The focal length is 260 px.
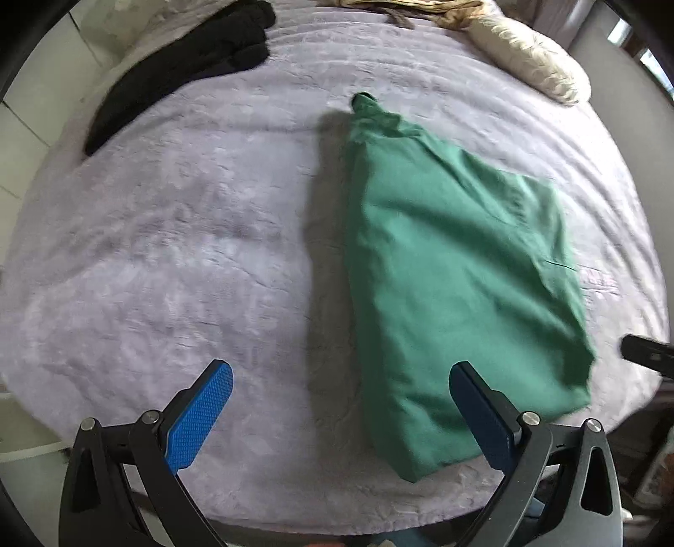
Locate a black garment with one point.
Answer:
[177,72]

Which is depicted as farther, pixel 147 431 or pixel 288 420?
pixel 288 420

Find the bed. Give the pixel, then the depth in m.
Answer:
(169, 253), 0.230 m

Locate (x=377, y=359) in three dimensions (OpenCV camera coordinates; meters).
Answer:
(0.028, 0.054, 0.182)

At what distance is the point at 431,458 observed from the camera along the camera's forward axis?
0.155 m

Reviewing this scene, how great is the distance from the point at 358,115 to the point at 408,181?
10.7 cm

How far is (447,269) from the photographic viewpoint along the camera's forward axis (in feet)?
0.669

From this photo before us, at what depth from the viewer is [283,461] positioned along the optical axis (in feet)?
0.631

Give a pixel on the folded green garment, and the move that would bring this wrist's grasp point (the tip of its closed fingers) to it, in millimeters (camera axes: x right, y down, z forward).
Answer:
[455,269], offset (99, -48, 73)

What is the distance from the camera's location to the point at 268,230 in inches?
9.61

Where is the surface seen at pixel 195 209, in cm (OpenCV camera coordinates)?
(-15.1, -8.1, 24.0)

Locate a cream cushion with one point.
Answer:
(527, 59)

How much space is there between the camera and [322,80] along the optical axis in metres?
0.291

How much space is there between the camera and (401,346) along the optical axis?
0.183 m

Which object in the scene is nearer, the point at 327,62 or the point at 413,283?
the point at 413,283

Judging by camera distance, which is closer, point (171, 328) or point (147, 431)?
point (147, 431)

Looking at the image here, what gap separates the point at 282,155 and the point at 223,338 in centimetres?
20.6

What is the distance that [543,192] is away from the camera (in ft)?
0.756

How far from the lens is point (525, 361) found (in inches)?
6.86

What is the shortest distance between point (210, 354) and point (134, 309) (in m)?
0.107

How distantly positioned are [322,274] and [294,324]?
5.1 cm
